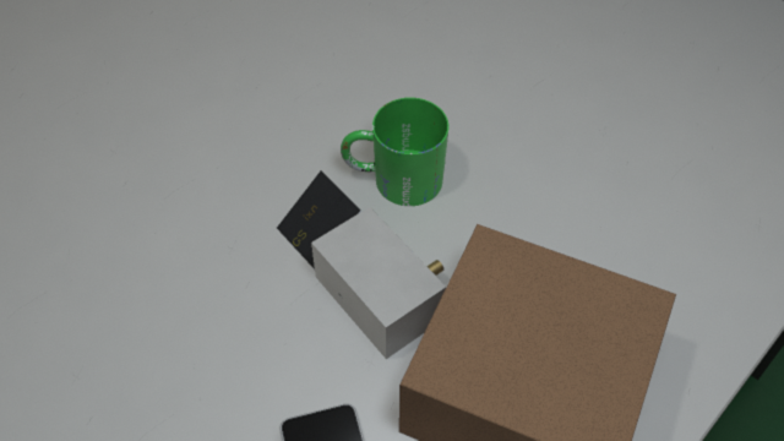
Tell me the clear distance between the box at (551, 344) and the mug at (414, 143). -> 0.101 m
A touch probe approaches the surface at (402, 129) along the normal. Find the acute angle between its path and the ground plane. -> 1 degree
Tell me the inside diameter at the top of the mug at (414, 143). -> 0.072 m
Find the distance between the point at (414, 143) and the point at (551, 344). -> 0.310 m
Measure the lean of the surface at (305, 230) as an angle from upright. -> 53 degrees
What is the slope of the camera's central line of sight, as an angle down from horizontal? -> 54 degrees
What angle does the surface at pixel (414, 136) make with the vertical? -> 1 degree
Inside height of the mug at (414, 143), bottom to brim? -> 0.077 m
